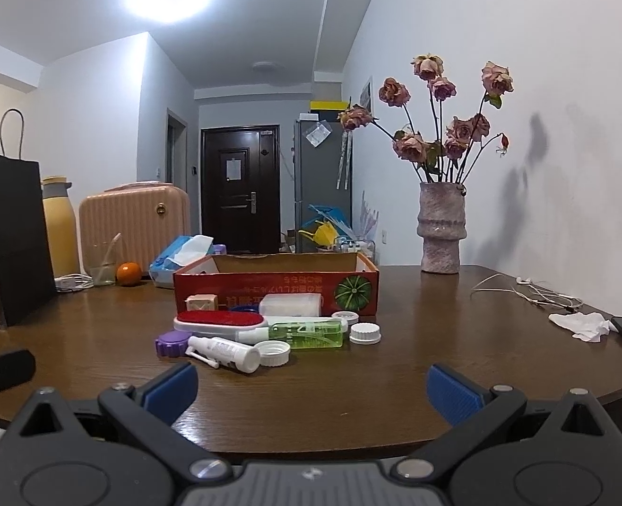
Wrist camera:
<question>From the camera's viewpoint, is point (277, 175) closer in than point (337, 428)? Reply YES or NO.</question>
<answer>NO</answer>
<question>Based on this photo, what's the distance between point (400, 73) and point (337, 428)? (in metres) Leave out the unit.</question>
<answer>1.93</answer>
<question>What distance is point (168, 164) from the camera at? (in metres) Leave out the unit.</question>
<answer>3.75</answer>
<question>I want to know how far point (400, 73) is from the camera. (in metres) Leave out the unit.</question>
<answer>1.73</answer>
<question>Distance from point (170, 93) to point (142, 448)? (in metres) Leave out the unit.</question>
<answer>4.18</answer>
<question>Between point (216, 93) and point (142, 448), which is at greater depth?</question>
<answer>point (216, 93)</answer>
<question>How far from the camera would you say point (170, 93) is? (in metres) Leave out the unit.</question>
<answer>3.46</answer>
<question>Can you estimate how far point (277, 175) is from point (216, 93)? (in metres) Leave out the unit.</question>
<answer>1.49</answer>
